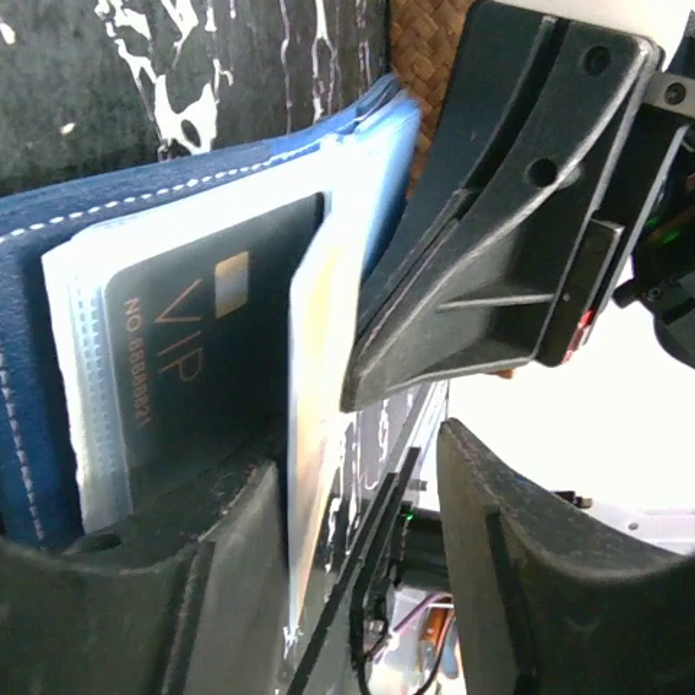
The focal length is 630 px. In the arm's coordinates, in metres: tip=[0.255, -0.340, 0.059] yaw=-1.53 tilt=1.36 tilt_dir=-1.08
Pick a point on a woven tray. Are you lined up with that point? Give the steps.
Woven tray: at (416, 54)
Spot straight below the gripper: (182, 404)
Gap right in the image ≈ 0.226 m
Gap up in the image ≈ 0.084 m
Image right, in the arm's axes = (cos(yaw), sin(yaw)) = (cos(-1.53), sin(-1.53)) = (0.041, -0.999)
Image up, in the arm's axes = (-sin(yaw), cos(yaw)) = (0.999, 0.041)
Move = gap right × image right + gap up × image up = 0.226 × (0.041, -0.999) + 0.084 × (0.999, 0.041) = (0.093, -0.222) m
Goal = tip + move = (0.255, -0.340) + (0.093, -0.222) = (0.348, -0.562) m
Distance to move = √(0.093² + (-0.222)²) = 0.241 m
Lined up (within 0.02 m)? 0.241 ≥ 0.02, so no
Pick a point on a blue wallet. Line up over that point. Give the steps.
Blue wallet: at (2, 235)
Spot straight below the gripper: (182, 404)
Gap right in the image ≈ -0.065 m
Gap up in the image ≈ 0.061 m
Image right, in the arm's axes = (cos(yaw), sin(yaw)) = (cos(-1.53), sin(-1.53)) = (0.041, -0.999)
Image up, in the arm's axes = (-sin(yaw), cos(yaw)) = (0.999, 0.041)
Move = gap right × image right + gap up × image up = -0.065 × (0.041, -0.999) + 0.061 × (0.999, 0.041) = (0.058, 0.067) m
Goal = tip + move = (0.255, -0.340) + (0.058, 0.067) = (0.313, -0.273) m
Distance to move = √(0.058² + 0.067²) = 0.089 m
Lined up already (within 0.02 m)? 0.089 ≥ 0.02, so no
